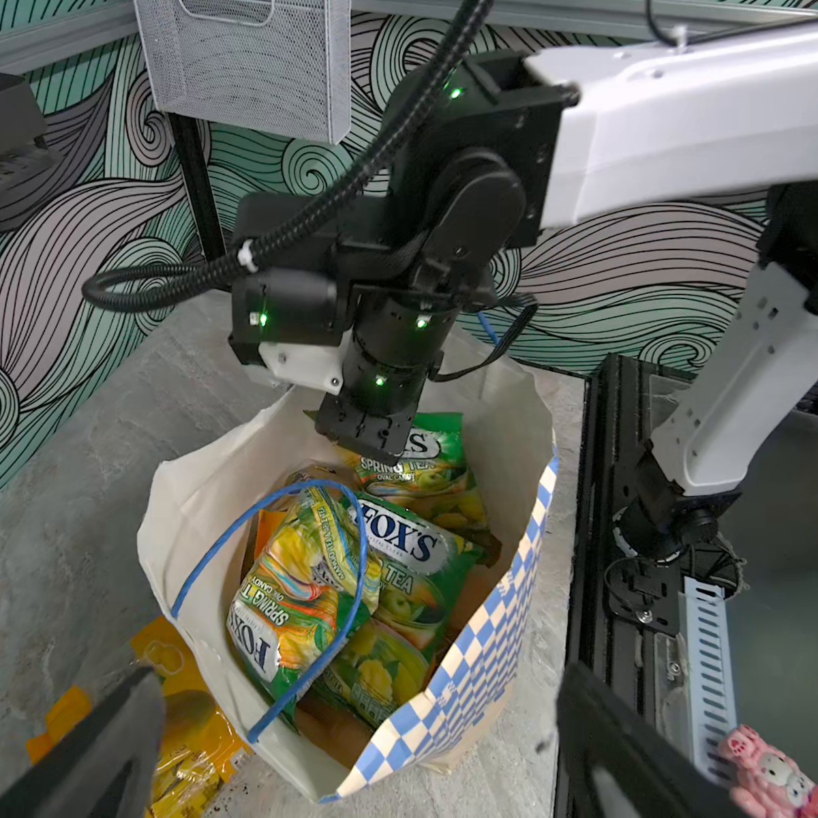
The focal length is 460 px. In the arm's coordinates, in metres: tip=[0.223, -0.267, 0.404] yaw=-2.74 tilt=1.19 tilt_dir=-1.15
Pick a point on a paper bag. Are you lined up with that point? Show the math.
Paper bag: at (465, 680)
Going straight down, the gripper lands at: (370, 779)
Error right in the picture: about 0.052 m
Error up in the picture: about 0.041 m
Picture right, in the arm's axes = (cos(yaw), sin(yaw)) = (cos(-2.74), sin(-2.74)) = (-0.920, -0.391)
Picture up, in the arm's axes = (-sin(yaw), cos(yaw)) = (0.391, -0.920)
Move = error right * picture right + error up * picture up = 0.052 * (-0.920, -0.391) + 0.041 * (0.391, -0.920) = (-0.032, -0.058) m
Target = tip + move = (0.223, -0.267) + (-0.032, -0.058) = (0.191, -0.325) m
Length of the move = sqrt((-0.032)^2 + (-0.058)^2) = 0.066 m
Lined up (within 0.02 m)? 0.066 >= 0.02, so no
